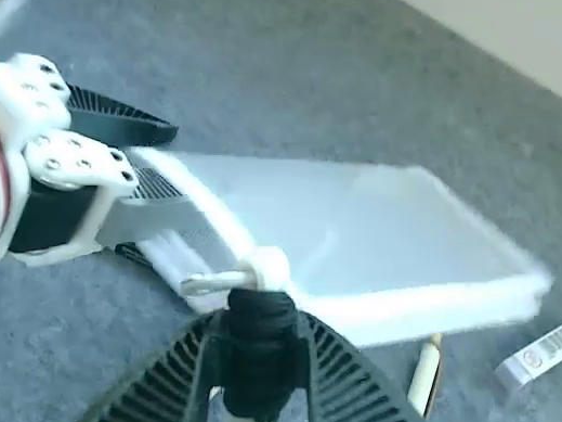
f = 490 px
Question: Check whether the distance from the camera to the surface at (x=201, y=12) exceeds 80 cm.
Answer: No

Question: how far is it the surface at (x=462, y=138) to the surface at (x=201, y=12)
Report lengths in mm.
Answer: I get 253 mm.

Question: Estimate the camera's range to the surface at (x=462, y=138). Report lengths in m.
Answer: 0.391 m, roughly.

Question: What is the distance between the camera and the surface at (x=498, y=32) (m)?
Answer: Depth: 0.460 m.

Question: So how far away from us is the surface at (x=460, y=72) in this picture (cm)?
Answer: Depth: 44.5 cm.

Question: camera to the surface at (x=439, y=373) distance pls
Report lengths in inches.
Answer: 10.6 in from the camera.

